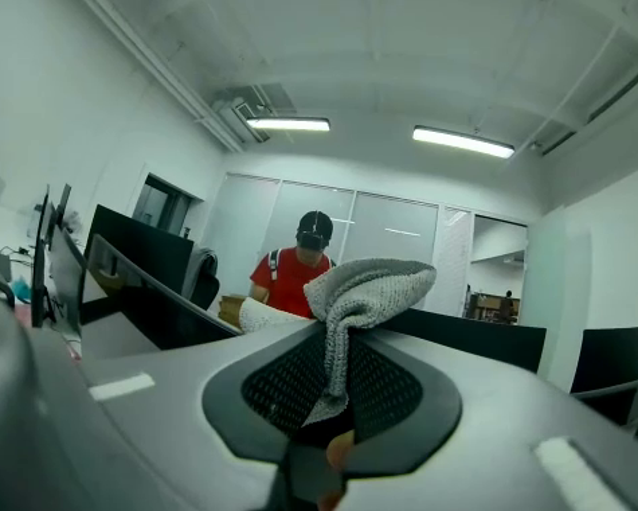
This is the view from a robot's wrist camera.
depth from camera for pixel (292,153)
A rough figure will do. 3.0 meters
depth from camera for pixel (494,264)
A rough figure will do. 2.2 meters
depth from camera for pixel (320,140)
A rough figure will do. 2.9 meters
